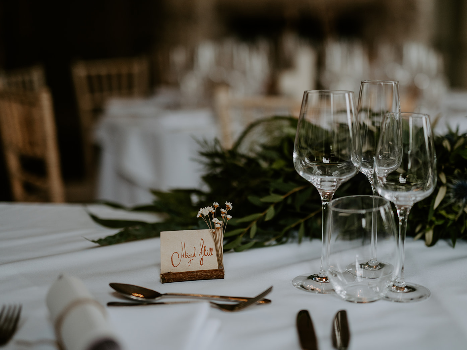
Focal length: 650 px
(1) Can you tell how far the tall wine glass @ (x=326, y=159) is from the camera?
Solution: 74.1 centimeters or so.
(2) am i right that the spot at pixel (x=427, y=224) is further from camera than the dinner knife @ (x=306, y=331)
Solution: Yes
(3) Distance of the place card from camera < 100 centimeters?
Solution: Yes
